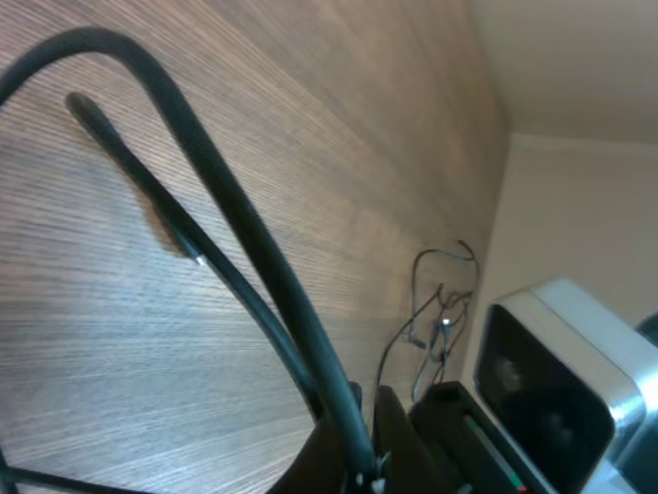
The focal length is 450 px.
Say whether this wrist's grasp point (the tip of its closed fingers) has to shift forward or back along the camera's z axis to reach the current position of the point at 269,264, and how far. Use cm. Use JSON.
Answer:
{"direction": "back", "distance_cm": 2.6}

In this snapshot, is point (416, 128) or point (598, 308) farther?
point (416, 128)

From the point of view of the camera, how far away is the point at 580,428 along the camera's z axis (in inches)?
4.01

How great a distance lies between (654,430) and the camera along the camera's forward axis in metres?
0.095

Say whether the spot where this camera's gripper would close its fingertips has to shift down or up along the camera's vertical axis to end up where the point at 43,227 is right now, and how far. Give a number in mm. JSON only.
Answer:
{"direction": "up", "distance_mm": 42}

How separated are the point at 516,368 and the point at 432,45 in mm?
435

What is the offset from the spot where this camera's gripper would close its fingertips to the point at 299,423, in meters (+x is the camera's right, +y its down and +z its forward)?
(-0.032, 0.112, 0.276)

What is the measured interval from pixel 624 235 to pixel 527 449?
0.807 metres

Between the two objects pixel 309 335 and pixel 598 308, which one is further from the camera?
pixel 598 308

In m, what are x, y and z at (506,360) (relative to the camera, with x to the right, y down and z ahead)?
(0.051, 0.032, 0.122)

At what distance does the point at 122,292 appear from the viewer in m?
0.217

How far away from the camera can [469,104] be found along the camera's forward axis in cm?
60.8

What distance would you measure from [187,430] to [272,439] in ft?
0.308

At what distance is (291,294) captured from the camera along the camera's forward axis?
68 millimetres

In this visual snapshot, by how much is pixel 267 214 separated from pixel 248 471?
0.607 feet

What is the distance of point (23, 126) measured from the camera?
172mm

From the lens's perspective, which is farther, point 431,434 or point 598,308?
point 431,434

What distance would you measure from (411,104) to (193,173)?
0.284 metres

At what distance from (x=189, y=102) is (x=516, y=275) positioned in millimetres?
768

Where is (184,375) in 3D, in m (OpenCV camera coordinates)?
(-0.080, 0.072, 0.257)

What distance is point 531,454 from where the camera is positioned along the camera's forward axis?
12.4 cm

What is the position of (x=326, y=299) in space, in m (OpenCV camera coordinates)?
(-0.001, 0.044, 0.375)

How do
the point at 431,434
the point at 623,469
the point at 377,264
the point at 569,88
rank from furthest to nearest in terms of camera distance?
1. the point at 569,88
2. the point at 377,264
3. the point at 431,434
4. the point at 623,469

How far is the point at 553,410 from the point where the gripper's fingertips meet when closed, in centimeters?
5.2

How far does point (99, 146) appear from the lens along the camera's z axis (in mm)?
196

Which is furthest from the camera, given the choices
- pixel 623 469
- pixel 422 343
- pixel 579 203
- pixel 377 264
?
pixel 579 203

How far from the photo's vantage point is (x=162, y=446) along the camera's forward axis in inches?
9.94
